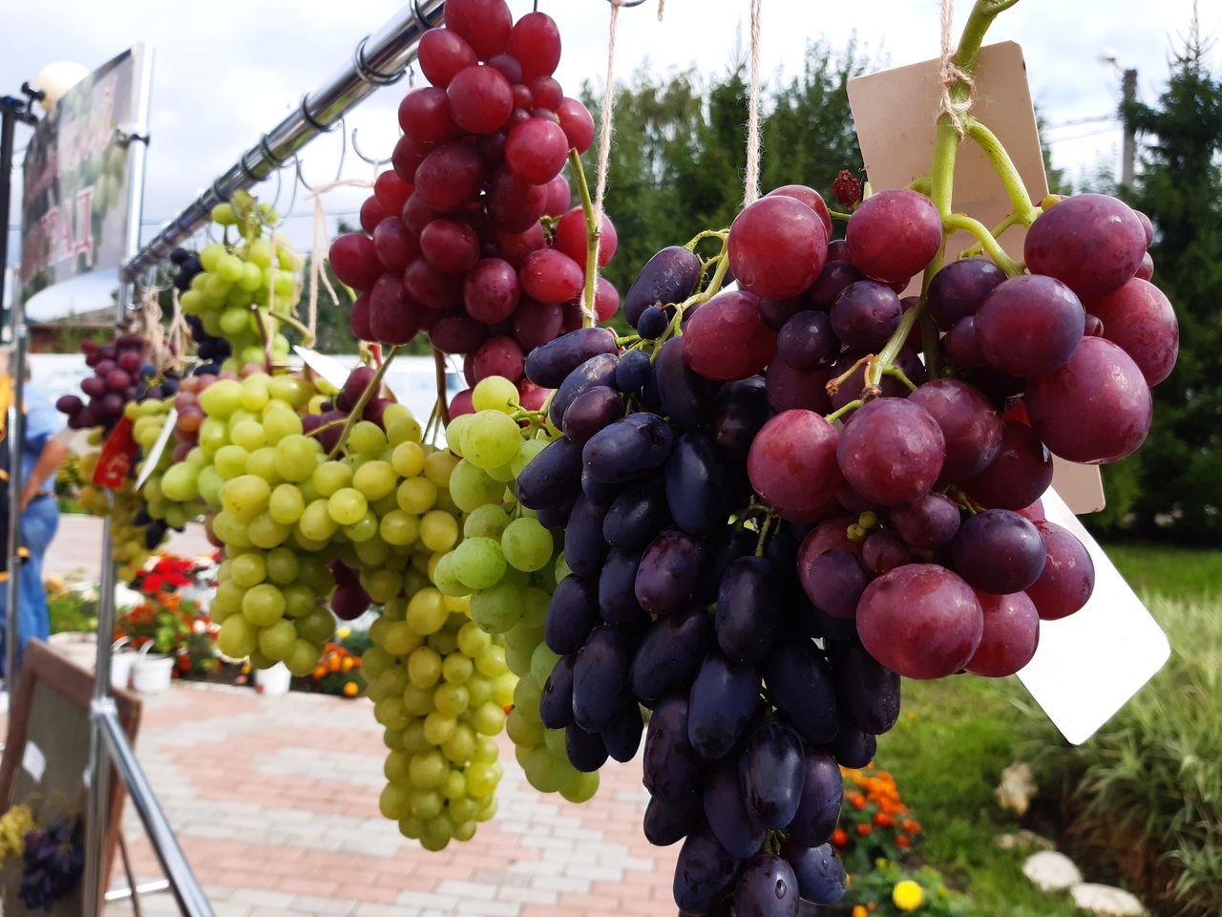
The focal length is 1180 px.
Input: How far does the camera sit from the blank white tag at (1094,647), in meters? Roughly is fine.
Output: 0.32 m.
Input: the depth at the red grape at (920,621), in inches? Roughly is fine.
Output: 10 in.
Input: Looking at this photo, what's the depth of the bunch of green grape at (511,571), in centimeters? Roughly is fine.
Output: 39 cm.
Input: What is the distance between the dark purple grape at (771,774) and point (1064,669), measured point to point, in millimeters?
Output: 93 mm.
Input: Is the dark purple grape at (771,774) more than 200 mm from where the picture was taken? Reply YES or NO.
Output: YES.
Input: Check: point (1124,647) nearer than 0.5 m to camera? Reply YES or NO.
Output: YES.
